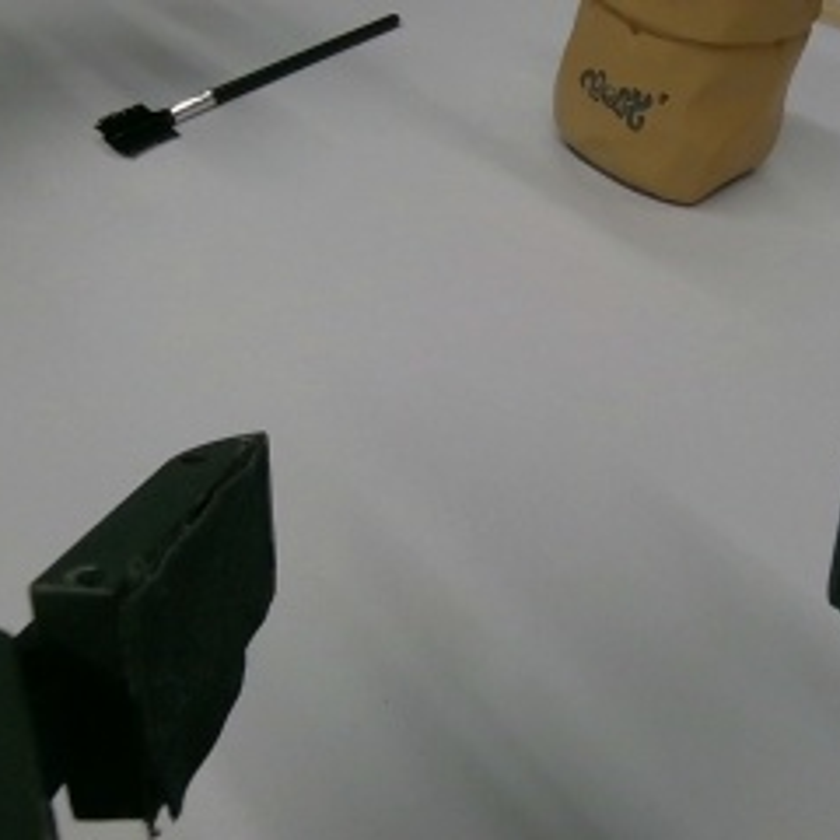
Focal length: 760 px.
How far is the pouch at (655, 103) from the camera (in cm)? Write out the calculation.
Actual span ~ 8.1 cm
Edges: (554, 103), (782, 103)
Apparent span = 782 - 554 = 228 px
Depth = focal length * actual span / apparent span = 760 * 8.1 / 228 = 27.0 cm
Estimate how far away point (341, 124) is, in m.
0.32
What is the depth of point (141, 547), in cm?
7.0
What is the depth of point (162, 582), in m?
0.07
